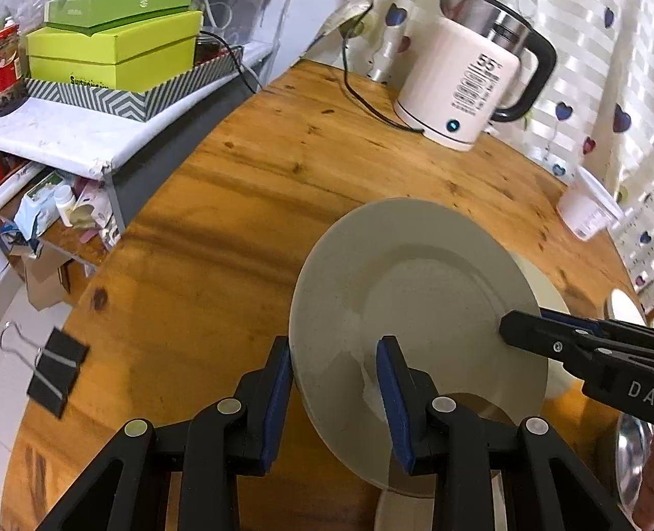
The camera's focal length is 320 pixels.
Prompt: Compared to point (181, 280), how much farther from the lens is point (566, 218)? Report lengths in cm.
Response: about 22.2 cm

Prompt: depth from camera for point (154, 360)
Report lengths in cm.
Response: about 15.6 cm

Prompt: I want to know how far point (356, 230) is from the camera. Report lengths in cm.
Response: about 14.5 cm

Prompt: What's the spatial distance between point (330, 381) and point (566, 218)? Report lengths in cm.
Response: about 51.4 cm

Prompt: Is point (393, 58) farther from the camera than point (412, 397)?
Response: yes

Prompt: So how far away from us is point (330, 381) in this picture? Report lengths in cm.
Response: about 11.2 cm

